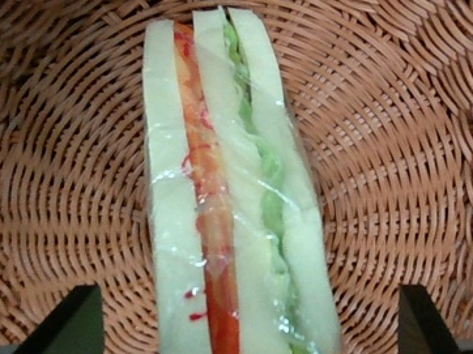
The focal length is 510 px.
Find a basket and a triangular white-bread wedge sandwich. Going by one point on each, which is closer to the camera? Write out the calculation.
Basket: pixel (433, 98), depth ≈ 22.6 cm
Triangular white-bread wedge sandwich: pixel (250, 331), depth ≈ 13.1 cm
Comparison: 13.1 < 22.6
Closer: triangular white-bread wedge sandwich
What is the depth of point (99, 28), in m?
0.219
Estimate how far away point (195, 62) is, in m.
0.186
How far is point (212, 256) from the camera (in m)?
0.138
